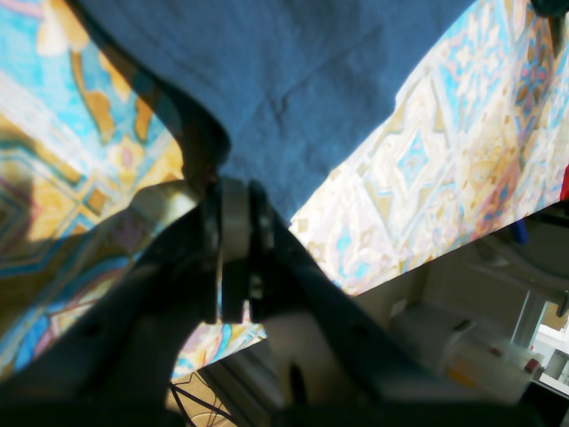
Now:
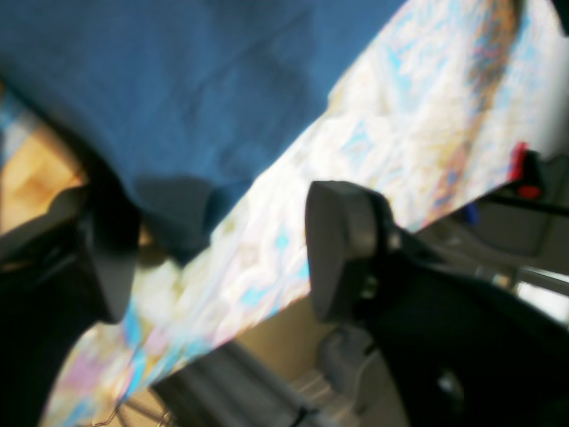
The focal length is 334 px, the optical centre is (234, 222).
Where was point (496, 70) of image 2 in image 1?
[544, 91]
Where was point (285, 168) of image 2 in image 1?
[351, 175]
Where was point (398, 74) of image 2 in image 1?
[454, 94]
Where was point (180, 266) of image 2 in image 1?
hidden
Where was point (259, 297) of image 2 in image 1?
hidden
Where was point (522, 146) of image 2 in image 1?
out of view
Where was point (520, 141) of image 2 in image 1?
out of view
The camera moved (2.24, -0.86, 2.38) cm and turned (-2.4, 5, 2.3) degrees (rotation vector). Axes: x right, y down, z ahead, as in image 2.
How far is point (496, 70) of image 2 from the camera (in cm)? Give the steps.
Match in image 1: (544, 91)
Lens distortion: too large to triangulate
Depth by eye ≈ 33.4 cm
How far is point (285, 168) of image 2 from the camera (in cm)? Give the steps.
Match in image 1: (351, 175)
Lens distortion: small
Corrected for the turn = (351, 175) rotated by (2.4, -5, -2.3) degrees = (318, 158)
Disparity in x = 318 - 285 = 33 px
Pixels from centre = 318 - 234 = 84 px
Depth = (focal length · move right - pixels from centre · move ahead) / disparity = (334 · 2.24 - 84 · 2.38) / 33 = (748.16 - 199.92) / 33 = 548.24 / 33 = 16.6 cm
